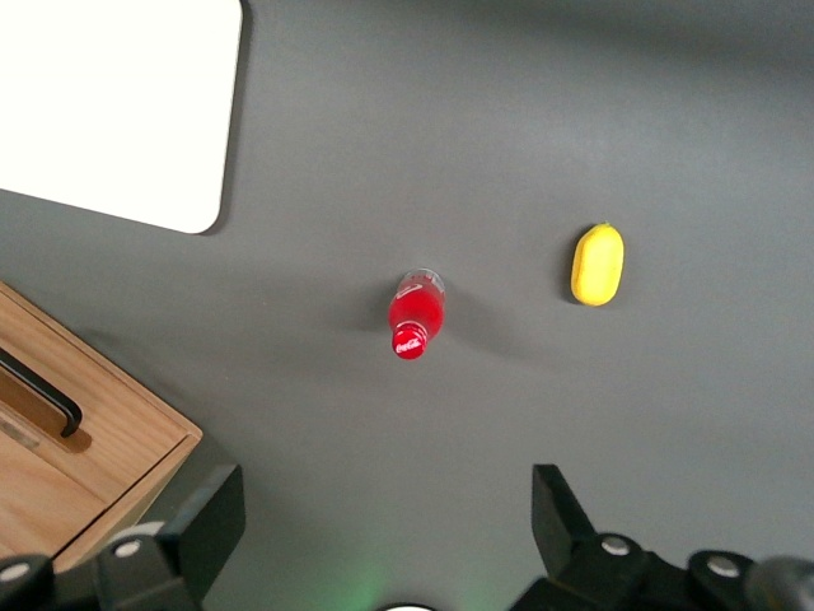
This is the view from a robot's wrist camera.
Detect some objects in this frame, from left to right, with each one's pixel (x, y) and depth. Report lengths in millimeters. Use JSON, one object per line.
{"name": "wooden drawer box", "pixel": [61, 498], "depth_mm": 447}
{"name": "white board", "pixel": [122, 108], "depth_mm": 531}
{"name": "red soda bottle", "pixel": [416, 311], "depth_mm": 426}

